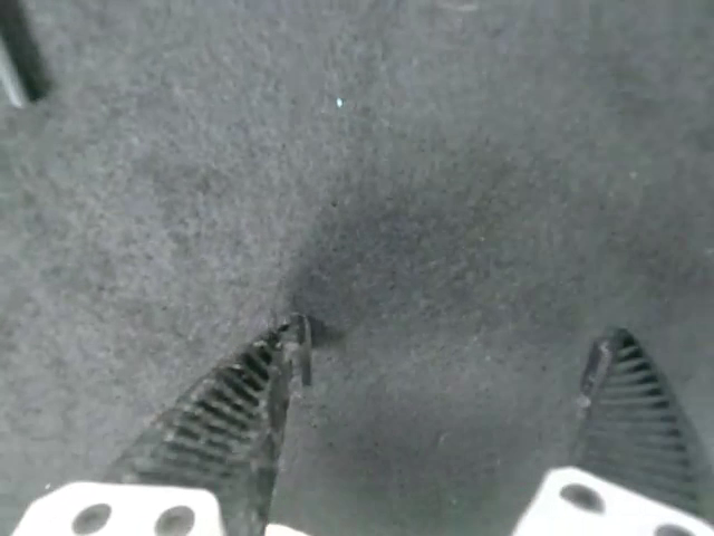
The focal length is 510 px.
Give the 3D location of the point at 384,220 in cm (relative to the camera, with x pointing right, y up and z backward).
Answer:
(0.8, 0.9, -11.3)

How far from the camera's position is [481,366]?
5.16 inches

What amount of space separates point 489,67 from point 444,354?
0.068 meters

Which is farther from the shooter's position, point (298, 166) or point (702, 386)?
point (702, 386)

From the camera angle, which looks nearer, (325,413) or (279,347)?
(279,347)

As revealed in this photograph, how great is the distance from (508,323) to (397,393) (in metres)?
0.034

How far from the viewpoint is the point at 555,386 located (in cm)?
13.7

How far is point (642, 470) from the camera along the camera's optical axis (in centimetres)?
7.7

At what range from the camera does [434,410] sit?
13.7 cm

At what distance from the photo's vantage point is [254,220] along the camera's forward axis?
0.111 m

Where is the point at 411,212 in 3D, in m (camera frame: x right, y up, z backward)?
(0.014, 0.011, -0.113)

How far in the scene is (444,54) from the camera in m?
0.100

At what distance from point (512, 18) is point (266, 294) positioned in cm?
7.8

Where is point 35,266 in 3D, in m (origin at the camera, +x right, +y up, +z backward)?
(-0.070, -0.001, -0.113)

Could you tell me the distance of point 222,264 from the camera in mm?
115

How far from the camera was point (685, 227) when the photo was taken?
12.1cm

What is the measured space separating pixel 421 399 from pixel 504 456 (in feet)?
0.109

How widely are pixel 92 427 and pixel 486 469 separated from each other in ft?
0.354

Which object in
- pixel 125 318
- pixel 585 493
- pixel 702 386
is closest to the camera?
pixel 585 493

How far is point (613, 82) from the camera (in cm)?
10.6

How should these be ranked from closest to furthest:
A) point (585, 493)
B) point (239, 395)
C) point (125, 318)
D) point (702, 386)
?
point (585, 493) → point (239, 395) → point (125, 318) → point (702, 386)

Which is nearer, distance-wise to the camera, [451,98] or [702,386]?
[451,98]

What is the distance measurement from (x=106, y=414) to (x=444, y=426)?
0.290ft
